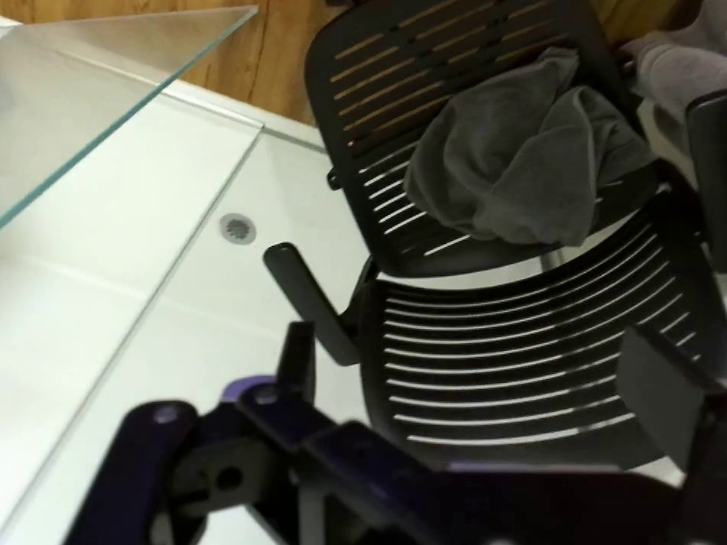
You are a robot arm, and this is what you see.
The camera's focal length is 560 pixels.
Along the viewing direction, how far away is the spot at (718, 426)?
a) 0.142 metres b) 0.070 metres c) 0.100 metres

c

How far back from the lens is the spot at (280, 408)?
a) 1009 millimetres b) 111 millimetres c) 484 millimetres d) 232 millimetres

b

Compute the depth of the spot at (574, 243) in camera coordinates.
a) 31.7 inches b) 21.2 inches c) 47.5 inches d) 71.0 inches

a

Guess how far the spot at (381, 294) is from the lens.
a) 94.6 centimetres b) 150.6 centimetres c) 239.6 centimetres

a

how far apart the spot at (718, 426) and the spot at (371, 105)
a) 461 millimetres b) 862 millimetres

b

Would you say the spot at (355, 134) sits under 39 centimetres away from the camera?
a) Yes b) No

b

